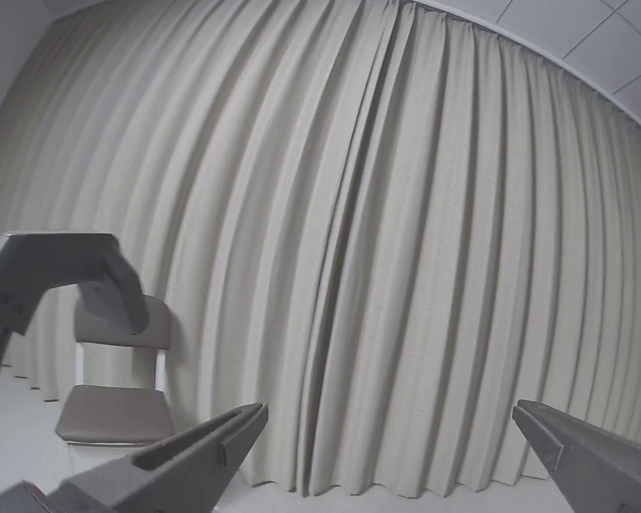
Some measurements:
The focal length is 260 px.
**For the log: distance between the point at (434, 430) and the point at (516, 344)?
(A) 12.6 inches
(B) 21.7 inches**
B

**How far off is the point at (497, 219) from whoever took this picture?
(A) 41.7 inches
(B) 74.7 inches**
A

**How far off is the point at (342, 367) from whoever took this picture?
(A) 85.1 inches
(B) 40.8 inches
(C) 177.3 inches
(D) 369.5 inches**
B

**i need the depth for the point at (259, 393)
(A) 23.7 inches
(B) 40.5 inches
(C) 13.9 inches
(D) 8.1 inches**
B

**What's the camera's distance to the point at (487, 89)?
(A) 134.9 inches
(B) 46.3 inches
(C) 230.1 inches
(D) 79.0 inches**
B

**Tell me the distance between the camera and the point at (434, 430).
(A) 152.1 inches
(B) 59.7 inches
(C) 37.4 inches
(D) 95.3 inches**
C

